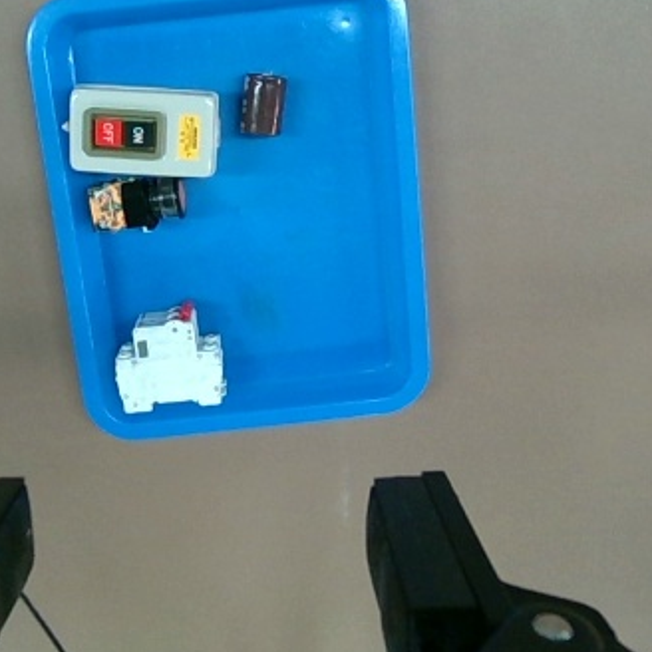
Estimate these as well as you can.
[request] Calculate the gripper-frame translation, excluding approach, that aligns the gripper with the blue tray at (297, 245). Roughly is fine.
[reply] Right by 46 mm / up by 9 mm.
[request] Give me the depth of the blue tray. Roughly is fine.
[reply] Around 589 mm.
